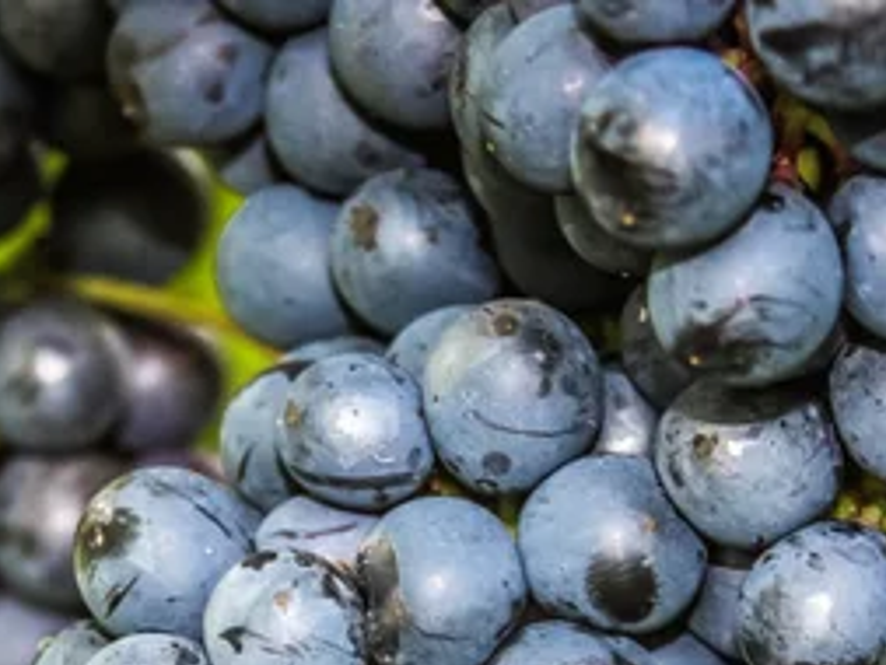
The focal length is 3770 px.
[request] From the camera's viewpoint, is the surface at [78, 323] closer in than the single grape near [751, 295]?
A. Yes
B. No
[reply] B. No
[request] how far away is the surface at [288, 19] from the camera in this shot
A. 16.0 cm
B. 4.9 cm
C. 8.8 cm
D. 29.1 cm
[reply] D. 29.1 cm
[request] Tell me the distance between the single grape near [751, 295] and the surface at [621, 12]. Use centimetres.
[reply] 2.1 cm.
